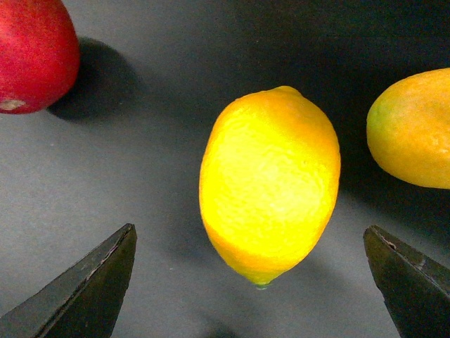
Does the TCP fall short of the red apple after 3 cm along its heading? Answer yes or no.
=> yes
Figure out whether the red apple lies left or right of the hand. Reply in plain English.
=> Left, judging by the image.
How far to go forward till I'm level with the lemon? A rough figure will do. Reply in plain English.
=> 1 cm from the fingertips.
